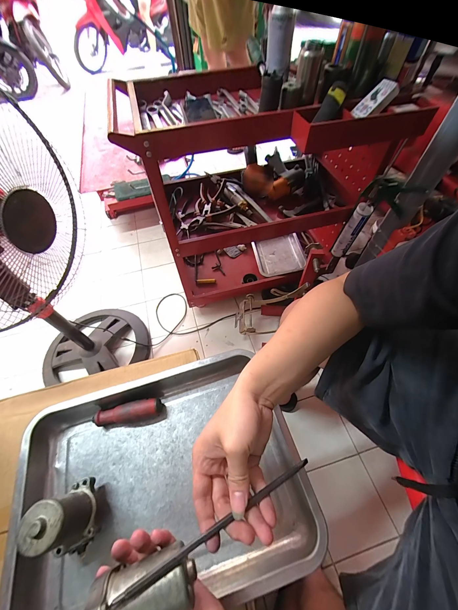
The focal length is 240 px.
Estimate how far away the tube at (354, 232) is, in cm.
87.0
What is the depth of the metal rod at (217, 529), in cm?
24.0
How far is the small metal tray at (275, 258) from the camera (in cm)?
112.4
